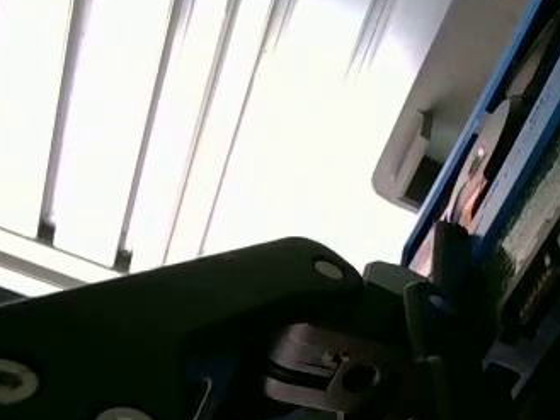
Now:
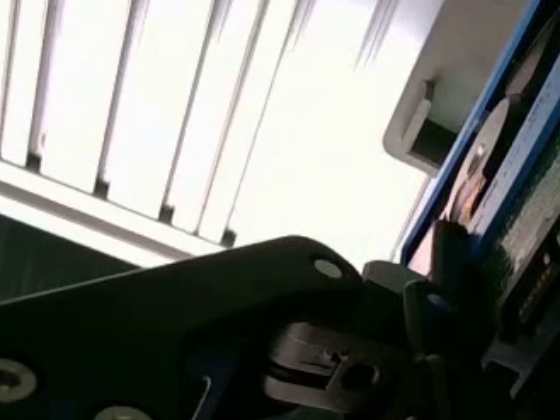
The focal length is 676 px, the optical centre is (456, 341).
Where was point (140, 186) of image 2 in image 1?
[90, 230]
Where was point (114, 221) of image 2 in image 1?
[63, 270]
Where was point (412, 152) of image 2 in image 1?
[406, 197]
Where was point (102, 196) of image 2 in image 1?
[48, 241]
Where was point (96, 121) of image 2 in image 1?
[36, 157]
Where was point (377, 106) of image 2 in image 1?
[365, 139]
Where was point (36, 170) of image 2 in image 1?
out of view
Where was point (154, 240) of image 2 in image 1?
hidden
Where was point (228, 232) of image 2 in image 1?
hidden
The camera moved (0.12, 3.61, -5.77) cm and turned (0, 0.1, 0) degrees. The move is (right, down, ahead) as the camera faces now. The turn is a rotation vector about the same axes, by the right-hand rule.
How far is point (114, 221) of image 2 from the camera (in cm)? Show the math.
In image 1: (63, 270)
Lens distortion: small
With the camera's turn undone = (63, 270) rotated by (0, -0.1, 0) degrees = (61, 270)
Disparity in x = 61 - 114 = -53 px
Pixels from centre = 61 - 456 = -395 px
Depth = (focal length · move right - pixels from centre · move ahead) / disparity = (676 · 0.12 - (-395) · (-5.77)) / (-53) = (81.12 - 2279.15) / (-53) = -2198.03 / (-53) = 41.5 cm
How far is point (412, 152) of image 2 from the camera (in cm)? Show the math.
In image 1: (406, 197)
Lens distortion: small
With the camera's turn undone = (406, 197) rotated by (0, -0.1, 0) degrees = (405, 197)
Disparity in y = 197 - 152 = 45 px
Pixels from centre = 197 - 341 = -144 px
Depth = (focal length · move down - pixels from centre · move ahead) / disparity = (676 · 3.61 - (-144) · (-5.77)) / 45 = (2440.36 - 830.88) / 45 = 1609.48 / 45 = 35.8 cm
